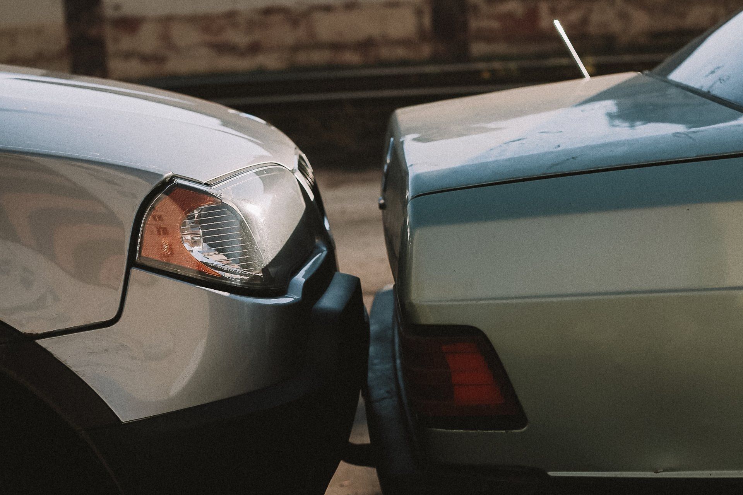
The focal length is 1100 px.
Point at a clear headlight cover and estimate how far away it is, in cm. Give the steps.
Position in the image: (231, 229)
Edge pixels: (140, 236), (310, 222)
Span in the image = √((310 − 140)² + (236 − 222)²) = 171 px
Physical span ≈ 31.0 cm
Depth = focal length × physical span / span in the image = 1100 × 31.0 / 171 = 199.4 cm
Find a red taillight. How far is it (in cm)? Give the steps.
Position in the image: (458, 381)
Edge pixels: (400, 339), (522, 427)
Span in the image = √((522 − 400)² + (427 − 339)²) = 150 px
Physical span ≈ 25.0 cm
Depth = focal length × physical span / span in the image = 1100 × 25.0 / 150 = 183.3 cm
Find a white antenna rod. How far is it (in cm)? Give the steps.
Position in the image: (571, 49)
Edge pixels: (554, 20), (588, 79)
Span in the image = √((588 − 554)² + (79 − 20)²) = 68 px
Physical span ≈ 17.8 cm
Depth = focal length × physical span / span in the image = 1100 × 17.8 / 68 = 287.9 cm
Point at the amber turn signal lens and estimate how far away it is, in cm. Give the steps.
Position in the image: (169, 229)
Edge pixels: (165, 263), (183, 188)
Span in the image = √((183 − 165)² + (263 − 188)²) = 77 px
Physical span ≈ 13.4 cm
Depth = focal length × physical span / span in the image = 1100 × 13.4 / 77 = 191.4 cm
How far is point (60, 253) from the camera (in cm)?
187.0
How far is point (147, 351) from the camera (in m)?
1.894
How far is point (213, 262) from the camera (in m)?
1.968
